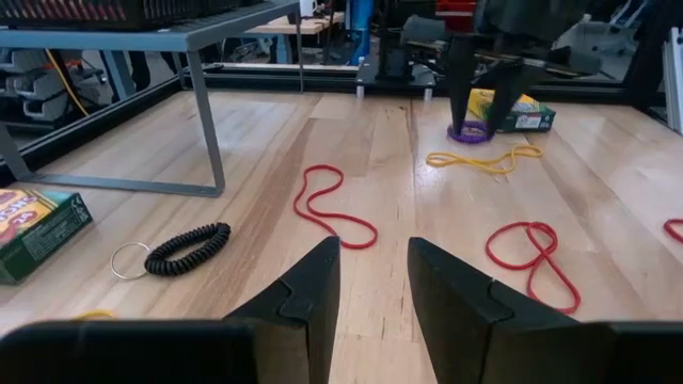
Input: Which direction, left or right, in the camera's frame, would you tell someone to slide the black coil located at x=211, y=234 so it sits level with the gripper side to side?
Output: right
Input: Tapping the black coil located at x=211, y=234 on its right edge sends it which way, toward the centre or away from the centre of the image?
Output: away from the centre
